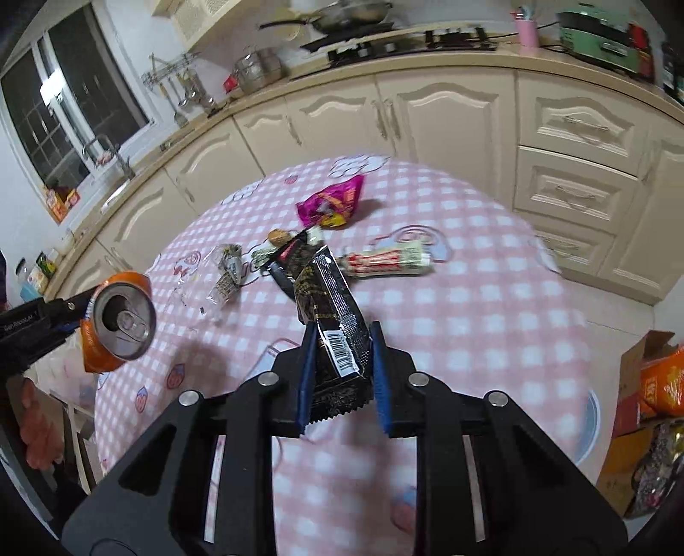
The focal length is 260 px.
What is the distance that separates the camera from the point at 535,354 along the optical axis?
0.399ft

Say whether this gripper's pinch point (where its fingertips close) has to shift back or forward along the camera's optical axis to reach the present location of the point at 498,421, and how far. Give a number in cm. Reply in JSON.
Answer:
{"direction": "back", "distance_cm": 7.5}

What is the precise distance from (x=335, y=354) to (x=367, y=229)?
0.507ft

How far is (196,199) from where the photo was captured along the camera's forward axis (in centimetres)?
105.4

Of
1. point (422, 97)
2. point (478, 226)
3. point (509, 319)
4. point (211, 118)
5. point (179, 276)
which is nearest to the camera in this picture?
point (509, 319)

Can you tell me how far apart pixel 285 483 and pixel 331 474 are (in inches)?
1.25

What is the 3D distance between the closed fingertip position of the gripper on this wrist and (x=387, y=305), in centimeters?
6.2

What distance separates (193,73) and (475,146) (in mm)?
1753

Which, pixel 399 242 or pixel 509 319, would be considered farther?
pixel 399 242

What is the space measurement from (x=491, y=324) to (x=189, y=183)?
1227mm

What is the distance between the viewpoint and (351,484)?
0.110 m

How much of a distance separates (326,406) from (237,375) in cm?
11.4

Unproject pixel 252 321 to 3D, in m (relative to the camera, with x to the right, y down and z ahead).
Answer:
(-0.079, 0.050, 0.216)

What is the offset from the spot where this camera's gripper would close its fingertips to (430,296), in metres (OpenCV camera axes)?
(0.059, -0.013, 0.047)

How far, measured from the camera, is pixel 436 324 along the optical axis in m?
0.162

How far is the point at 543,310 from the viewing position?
5.33 inches

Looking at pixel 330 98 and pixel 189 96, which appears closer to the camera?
pixel 330 98

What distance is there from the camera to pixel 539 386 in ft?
0.356

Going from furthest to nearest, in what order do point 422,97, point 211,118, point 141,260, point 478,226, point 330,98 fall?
point 211,118, point 141,260, point 330,98, point 422,97, point 478,226

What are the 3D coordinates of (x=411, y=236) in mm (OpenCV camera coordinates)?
(57, -23, 220)

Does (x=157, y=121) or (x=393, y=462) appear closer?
(x=393, y=462)

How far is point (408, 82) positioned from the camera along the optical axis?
1.939 feet

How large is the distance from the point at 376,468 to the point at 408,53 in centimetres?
85.7

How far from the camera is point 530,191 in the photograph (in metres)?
0.626

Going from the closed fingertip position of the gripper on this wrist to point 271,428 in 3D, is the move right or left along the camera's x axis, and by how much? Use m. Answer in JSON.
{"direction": "left", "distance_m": 0.022}

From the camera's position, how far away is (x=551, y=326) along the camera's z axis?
127 mm

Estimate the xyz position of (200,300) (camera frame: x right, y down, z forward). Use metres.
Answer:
(-0.159, 0.041, 0.260)
